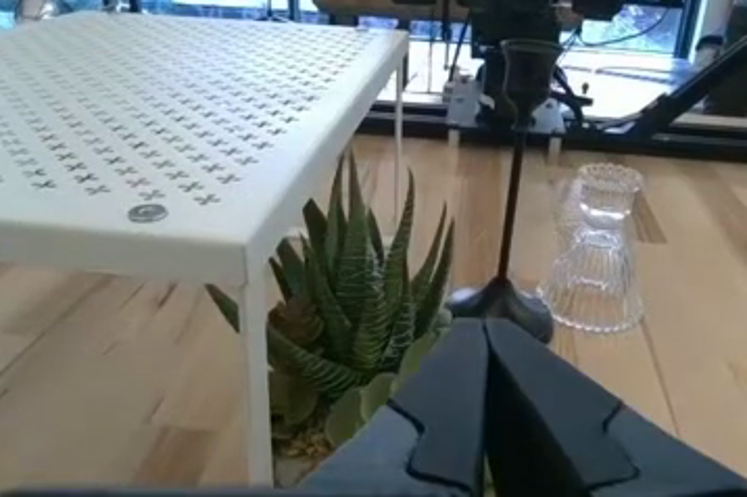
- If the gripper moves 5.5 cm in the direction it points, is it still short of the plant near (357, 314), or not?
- Yes.
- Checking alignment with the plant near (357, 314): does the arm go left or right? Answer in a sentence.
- Compared with the jaws, the plant near (357, 314) is off to the left.
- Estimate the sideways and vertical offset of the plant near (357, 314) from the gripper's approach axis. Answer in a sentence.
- In the end effector's frame, pointing the fingers straight at the plant near (357, 314) calls for a shift of 3.6 cm to the left and 5.9 cm down.
